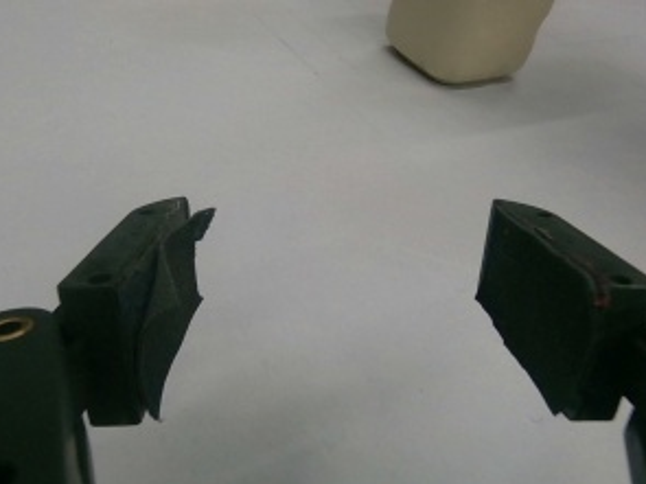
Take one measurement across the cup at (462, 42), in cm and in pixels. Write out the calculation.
Physical size: about 9.3 cm
Edges: (388, 42), (533, 42)
Size in the image = 533 - 388 = 145 px
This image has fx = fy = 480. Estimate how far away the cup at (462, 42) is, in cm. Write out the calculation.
Depth = focal length * physical size / size in the image = 480 * 9.3 / 145 = 30.8 cm
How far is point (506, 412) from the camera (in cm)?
15.4
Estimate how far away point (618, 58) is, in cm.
39.4
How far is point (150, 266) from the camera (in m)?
0.086
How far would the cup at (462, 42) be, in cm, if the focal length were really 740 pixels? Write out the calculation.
Depth = focal length * physical size / size in the image = 740 * 9.3 / 145 = 47.5 cm
